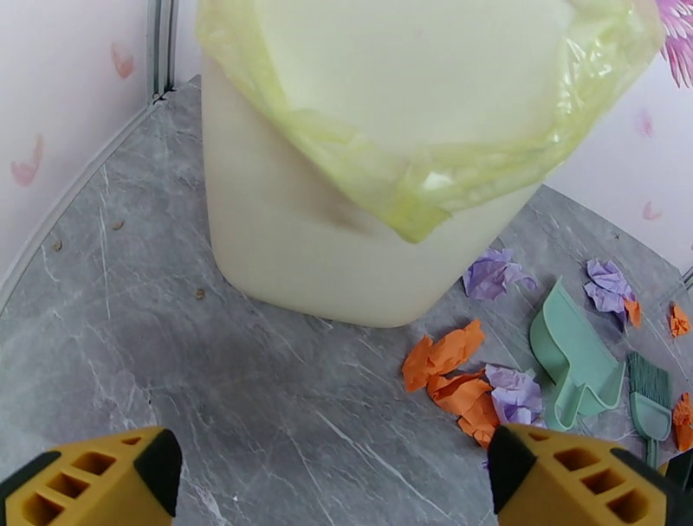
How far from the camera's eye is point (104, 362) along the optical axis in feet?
0.672

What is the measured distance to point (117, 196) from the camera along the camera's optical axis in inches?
11.37

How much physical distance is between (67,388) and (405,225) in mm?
239

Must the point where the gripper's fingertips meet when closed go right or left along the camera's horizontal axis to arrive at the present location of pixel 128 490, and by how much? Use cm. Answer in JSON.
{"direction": "left", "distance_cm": 5.0}

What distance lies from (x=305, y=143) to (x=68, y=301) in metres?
0.237

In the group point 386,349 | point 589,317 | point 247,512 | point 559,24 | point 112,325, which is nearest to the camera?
point 559,24

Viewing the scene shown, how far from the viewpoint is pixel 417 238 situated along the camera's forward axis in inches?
4.97

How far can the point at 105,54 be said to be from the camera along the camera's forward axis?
30.5 cm

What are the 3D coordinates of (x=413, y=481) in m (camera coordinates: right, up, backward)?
(0.051, -0.143, -0.212)

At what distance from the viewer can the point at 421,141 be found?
0.120 metres

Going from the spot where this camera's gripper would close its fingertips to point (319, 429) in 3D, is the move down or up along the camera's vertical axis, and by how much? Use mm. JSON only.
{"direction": "down", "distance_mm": 55}

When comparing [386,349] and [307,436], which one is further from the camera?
[386,349]

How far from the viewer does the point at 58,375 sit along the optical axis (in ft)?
0.612

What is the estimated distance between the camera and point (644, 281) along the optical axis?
0.454m

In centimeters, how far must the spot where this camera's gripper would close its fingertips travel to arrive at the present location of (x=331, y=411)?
14.8

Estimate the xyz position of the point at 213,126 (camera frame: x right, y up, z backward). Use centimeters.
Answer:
(-5.9, 6.8, -15.6)

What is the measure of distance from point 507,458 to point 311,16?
145 mm

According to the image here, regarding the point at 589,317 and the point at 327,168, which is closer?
the point at 327,168

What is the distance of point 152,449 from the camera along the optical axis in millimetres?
75

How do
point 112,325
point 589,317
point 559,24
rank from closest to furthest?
point 559,24 → point 112,325 → point 589,317

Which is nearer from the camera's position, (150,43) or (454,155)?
(454,155)

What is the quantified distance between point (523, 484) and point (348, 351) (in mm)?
195

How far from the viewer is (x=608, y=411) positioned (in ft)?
0.917

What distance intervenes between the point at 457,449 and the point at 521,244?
0.264 m

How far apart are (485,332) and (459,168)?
0.230 metres

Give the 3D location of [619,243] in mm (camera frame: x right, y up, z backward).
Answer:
(504, 48, -494)

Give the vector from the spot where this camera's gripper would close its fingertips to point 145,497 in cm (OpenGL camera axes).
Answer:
(-5.0, -0.8, 2.4)
